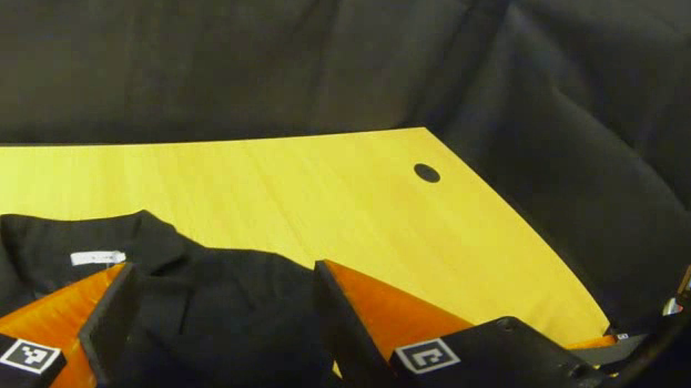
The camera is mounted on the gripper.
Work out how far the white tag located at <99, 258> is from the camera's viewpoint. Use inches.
approx. 9.9in
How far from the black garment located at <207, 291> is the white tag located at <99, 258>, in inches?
approx. 4.1in
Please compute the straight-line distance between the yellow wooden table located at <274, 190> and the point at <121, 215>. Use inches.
approx. 7.5in
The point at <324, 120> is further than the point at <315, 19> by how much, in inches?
approx. 6.6in
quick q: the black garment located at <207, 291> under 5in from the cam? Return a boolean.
false
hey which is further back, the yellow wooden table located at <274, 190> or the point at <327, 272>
the yellow wooden table located at <274, 190>
